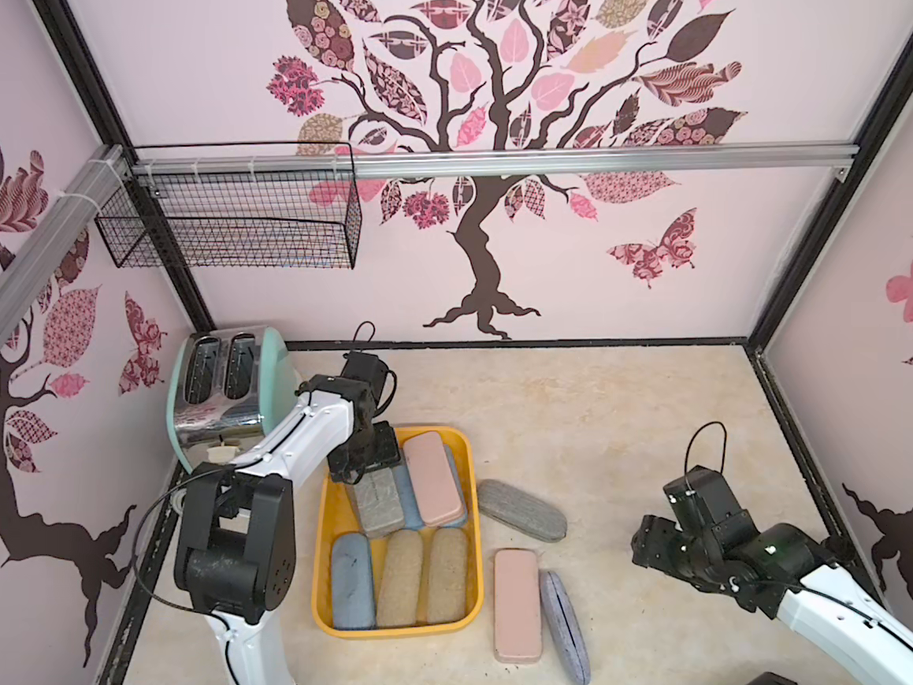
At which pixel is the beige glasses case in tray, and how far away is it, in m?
(445, 577), 0.868 m
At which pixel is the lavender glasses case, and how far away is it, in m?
(561, 615), 0.812 m
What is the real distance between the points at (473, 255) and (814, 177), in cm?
62.3
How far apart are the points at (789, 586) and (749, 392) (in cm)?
72.0
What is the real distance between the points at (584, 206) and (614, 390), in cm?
36.4
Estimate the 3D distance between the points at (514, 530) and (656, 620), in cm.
25.4
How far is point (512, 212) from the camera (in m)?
1.06
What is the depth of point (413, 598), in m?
0.85
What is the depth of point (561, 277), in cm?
117.8
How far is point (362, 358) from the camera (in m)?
0.80
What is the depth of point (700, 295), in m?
1.21
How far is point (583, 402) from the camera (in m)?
1.14
